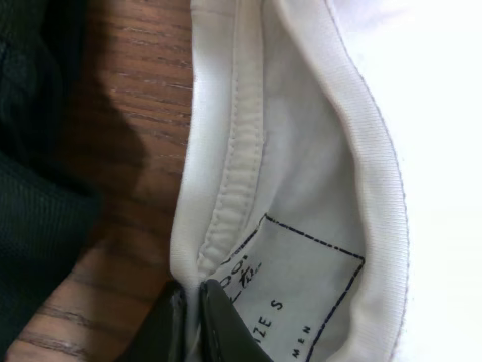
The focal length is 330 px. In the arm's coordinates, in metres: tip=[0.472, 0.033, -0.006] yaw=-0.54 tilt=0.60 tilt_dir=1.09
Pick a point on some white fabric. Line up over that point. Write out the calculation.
White fabric: pixel (385, 81)
Spot straight below the gripper: (189, 297)
Error right in the image ≈ 0.060 m
Error up in the image ≈ 0.065 m
Image right, in the arm's axes = (cos(yaw), sin(yaw)) = (cos(-0.54), sin(-0.54)) = (0.858, -0.514)
Image up, in the arm's axes = (-sin(yaw), cos(yaw)) = (0.514, 0.858)
Move = error right × image right + error up × image up = 0.060 × (0.858, -0.514) + 0.065 × (0.514, 0.858) = (0.085, 0.025) m
Goal = tip + move = (0.472, 0.033) + (0.085, 0.025) = (0.557, 0.058) m
Distance to move = √(0.085² + 0.025²) = 0.089 m
Lined up before moving (within 0.02 m)? 0.089 ≥ 0.02, so no
